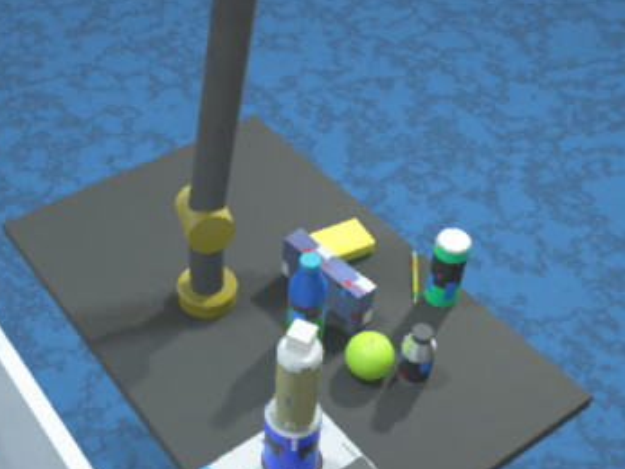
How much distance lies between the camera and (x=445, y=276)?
143.5cm

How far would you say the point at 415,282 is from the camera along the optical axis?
151.6 cm

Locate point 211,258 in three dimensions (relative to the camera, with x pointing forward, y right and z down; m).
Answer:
(1.371, -0.157, 0.038)

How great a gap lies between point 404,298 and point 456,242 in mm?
148

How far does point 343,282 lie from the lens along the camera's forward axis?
1400mm

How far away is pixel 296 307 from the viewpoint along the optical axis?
133.2cm

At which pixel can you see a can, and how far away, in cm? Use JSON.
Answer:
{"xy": [290, 446], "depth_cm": 112.0}

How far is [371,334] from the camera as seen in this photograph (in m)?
1.35

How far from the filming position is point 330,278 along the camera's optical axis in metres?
1.41

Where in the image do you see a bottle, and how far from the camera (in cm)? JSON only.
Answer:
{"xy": [308, 294], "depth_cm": 130.9}

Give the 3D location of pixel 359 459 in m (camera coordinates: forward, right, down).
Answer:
(1.256, 0.065, 0.316)

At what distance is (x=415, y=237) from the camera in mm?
2920

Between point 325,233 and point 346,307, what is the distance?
188mm

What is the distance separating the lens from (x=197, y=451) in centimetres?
125.7
